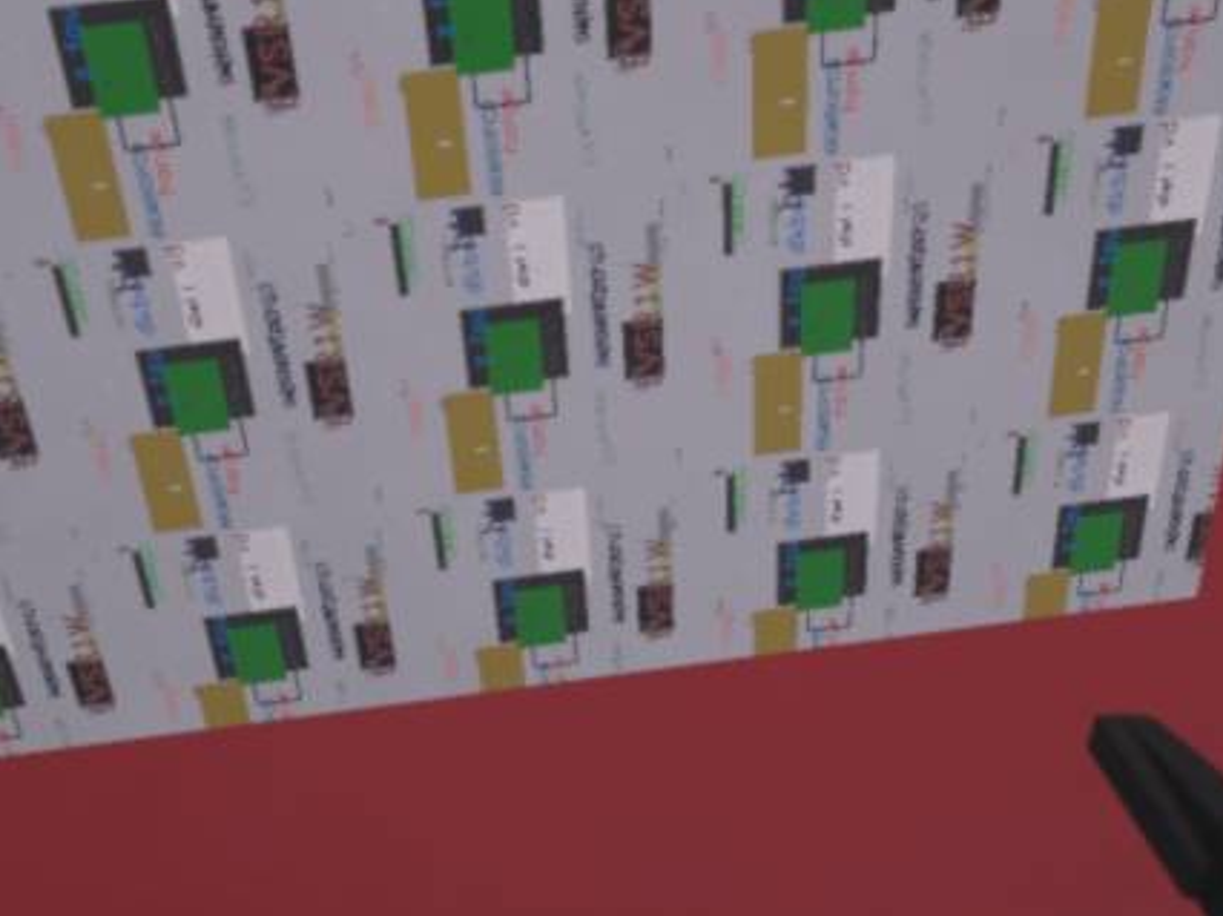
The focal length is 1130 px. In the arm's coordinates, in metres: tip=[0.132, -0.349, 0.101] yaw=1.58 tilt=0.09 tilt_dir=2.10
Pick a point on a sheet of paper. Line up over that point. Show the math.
Sheet of paper: at (374, 136)
Where the gripper would land: (443, 336)
Offset right in the image ≈ -0.010 m
Offset up in the image ≈ 0.034 m
Image right, in the arm's axes = (cos(yaw), sin(yaw)) = (cos(1.58), sin(1.58)) = (-0.009, 1.000)
Image up, in the arm's axes = (-sin(yaw), cos(yaw)) = (-1.000, -0.009)
Move = offset right × image right + offset up × image up = -0.010 × (-0.009, 1.000) + 0.034 × (-1.000, -0.009) = (-0.034, -0.010) m
New position = tip + move = (0.132, -0.349) + (-0.034, -0.010) = (0.098, -0.359) m
Distance to move = √((-0.034)² + (-0.010)²) = 0.035 m
Lined up to begin with (within 0.02 m)? 0.035 ≥ 0.02, so no
